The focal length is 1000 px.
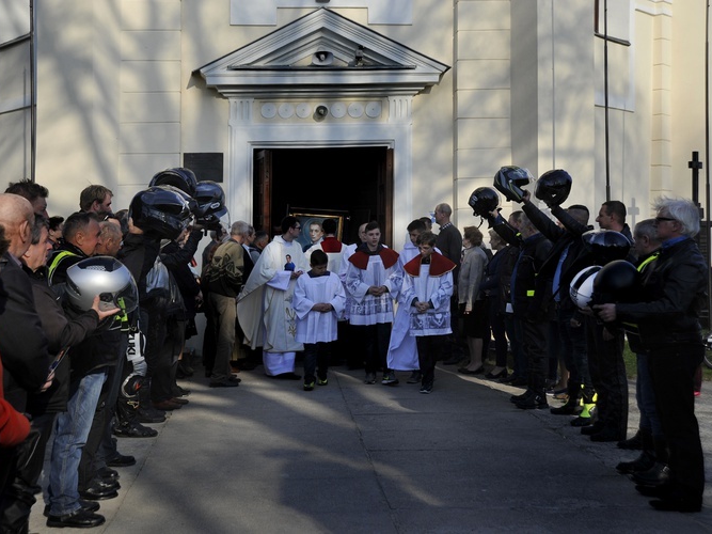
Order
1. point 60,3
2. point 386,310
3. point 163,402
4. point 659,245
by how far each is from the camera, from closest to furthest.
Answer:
point 659,245 → point 163,402 → point 386,310 → point 60,3

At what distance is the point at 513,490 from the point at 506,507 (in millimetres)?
465

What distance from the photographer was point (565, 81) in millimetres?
15064

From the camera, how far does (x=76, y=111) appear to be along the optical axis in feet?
49.9

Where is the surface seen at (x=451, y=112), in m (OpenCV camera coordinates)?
(1.51, -2.45, 15.85)

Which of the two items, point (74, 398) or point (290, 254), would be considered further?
point (290, 254)

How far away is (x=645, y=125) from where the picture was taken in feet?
59.6

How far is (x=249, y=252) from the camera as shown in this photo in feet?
44.5

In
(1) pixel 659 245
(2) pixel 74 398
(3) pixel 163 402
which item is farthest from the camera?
(3) pixel 163 402

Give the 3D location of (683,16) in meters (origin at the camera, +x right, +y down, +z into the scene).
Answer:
(6.39, -4.88, 19.47)

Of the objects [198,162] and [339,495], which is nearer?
[339,495]

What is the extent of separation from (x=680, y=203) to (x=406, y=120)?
926 centimetres

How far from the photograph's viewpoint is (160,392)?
33.3 ft

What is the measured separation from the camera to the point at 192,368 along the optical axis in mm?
13280

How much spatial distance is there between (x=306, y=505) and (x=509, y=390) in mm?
5474

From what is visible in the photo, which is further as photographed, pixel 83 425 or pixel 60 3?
pixel 60 3

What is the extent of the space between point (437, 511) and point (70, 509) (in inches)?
89.5

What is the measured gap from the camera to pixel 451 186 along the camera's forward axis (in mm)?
15837

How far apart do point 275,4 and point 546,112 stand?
4.55m

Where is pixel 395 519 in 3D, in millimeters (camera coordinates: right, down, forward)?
(245, 1566, 6195)

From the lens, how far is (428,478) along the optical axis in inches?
286

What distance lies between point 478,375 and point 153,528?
7352 mm

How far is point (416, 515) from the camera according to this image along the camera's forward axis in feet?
20.6
